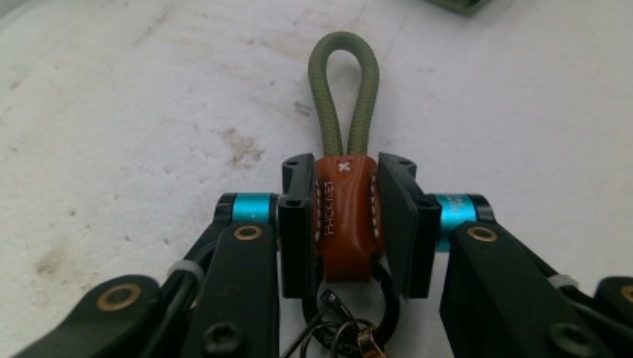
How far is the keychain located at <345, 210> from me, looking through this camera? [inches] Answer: I'd estimate 3.6 in.
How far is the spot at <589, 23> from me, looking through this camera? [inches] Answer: I'd estimate 6.2 in.
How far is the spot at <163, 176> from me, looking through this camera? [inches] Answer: I'd estimate 5.0 in.
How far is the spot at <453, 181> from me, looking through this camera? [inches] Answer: I'd estimate 4.7 in.
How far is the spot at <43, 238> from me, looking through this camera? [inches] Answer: I'd estimate 4.6 in.
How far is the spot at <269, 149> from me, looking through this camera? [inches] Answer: I'd estimate 5.1 in.
